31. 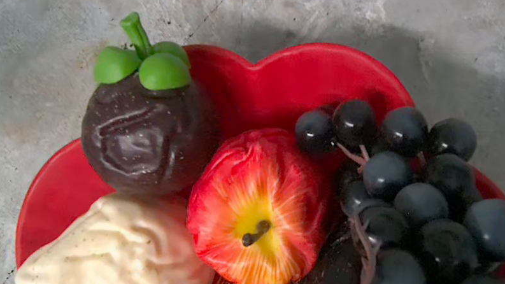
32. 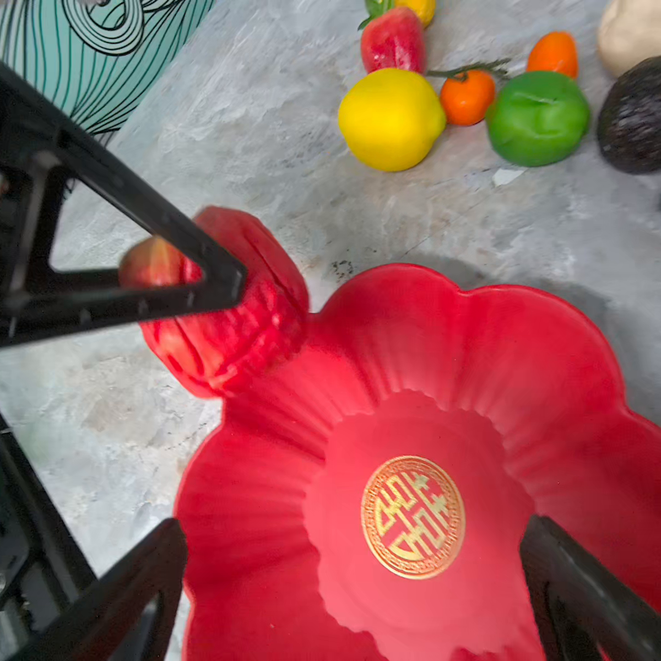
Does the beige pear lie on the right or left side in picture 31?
left
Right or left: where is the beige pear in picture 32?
right
